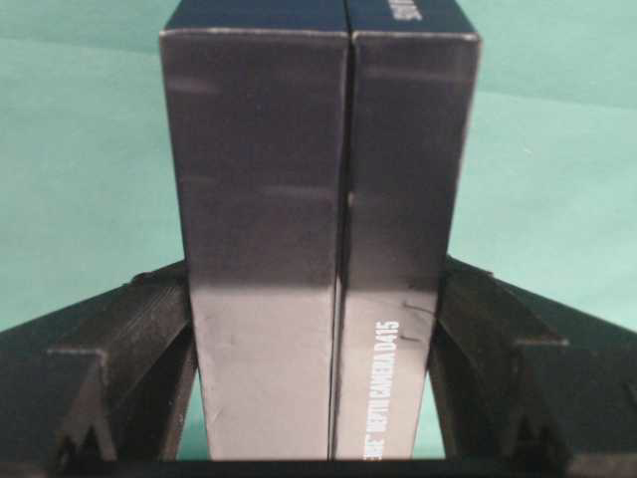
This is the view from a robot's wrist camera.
Find the depth of the spot at (416, 168). Use inches. Roughly is fine.
=> 4 inches.
How much distance separates the camera from the spot at (22, 404)?
1. 3 inches 2. 7 inches
=> 1
How far from the spot at (289, 89) is the spot at (200, 308) in inches? Roughly is fine.
=> 2 inches.
From this vantage point, how far off is the spot at (289, 89)?
1. 29 inches 2. 4 inches 3. 15 inches 4. 8 inches
=> 2
